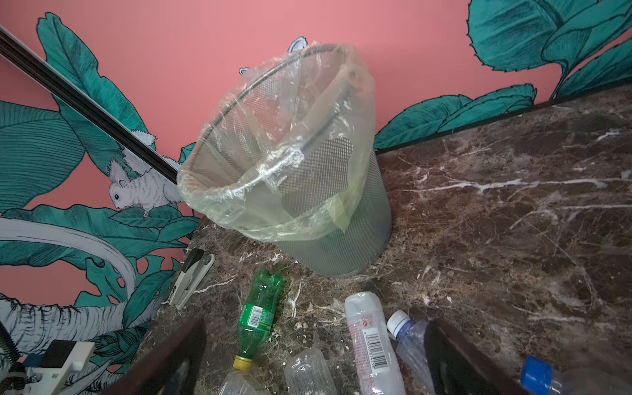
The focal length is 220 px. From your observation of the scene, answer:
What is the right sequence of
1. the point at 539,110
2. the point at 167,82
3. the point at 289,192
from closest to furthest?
the point at 289,192
the point at 539,110
the point at 167,82

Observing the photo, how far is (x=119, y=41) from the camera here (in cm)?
48.9

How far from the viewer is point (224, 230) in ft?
2.284

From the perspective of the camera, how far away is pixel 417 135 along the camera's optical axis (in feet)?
1.769

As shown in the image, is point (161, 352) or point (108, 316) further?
point (108, 316)

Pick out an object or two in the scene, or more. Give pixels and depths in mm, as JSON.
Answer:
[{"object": "white-and-black stapler", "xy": [189, 276], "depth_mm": 597}, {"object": "bin", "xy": [341, 219], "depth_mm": 265}]

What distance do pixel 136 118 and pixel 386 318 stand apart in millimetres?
805

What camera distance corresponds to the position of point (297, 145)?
0.188 meters

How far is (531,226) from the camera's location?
1.050 ft

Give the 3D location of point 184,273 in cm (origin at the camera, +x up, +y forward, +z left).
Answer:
(-17.0, 59.0, 34.4)

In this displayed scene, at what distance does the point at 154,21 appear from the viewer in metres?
0.447

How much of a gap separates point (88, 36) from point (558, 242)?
936 millimetres

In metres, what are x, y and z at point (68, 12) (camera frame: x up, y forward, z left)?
(0.375, 0.459, 0.505)

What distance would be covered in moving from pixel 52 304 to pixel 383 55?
2.910ft

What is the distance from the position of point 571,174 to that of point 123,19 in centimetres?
84.6

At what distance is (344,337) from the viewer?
1.185 ft

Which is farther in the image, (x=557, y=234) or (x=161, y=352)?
(x=557, y=234)

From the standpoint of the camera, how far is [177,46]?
1.570ft
